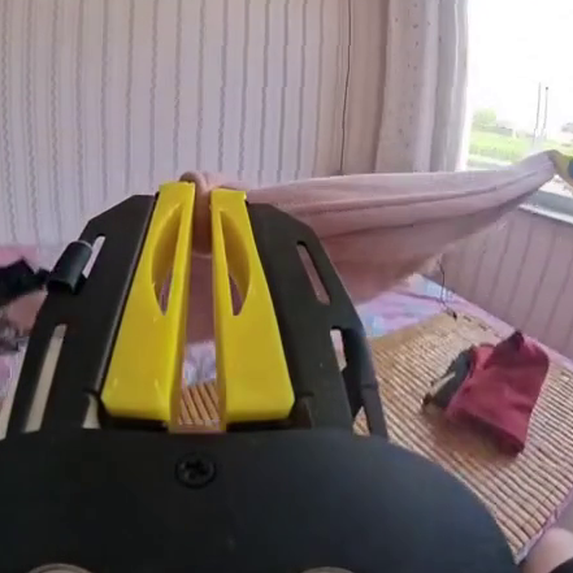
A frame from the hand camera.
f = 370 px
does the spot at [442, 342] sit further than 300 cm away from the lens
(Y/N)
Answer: N
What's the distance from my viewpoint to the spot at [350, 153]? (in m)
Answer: 3.081
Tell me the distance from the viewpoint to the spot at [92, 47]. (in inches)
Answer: 67.2
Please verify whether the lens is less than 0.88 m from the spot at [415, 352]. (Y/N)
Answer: N
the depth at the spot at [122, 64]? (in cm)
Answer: 185.6
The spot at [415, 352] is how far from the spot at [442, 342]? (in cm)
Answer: 18.8
